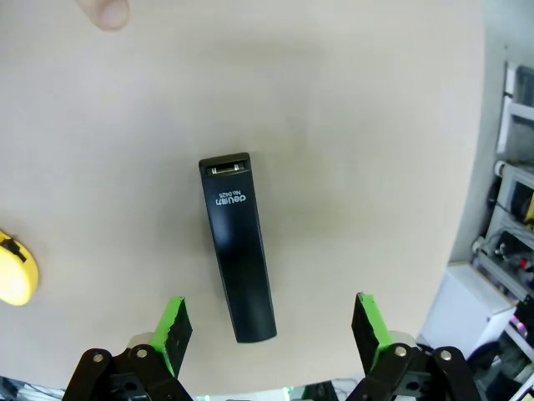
As the crow flies, the yellow tape measure at (15, 267) to the black stapler at (238, 244) is 18 cm.
In reality, the black stapler is 3 cm wide.
At full length, the black stapler measures close to 12 cm.
Looking through the camera, the yellow tape measure is about 17 cm away.
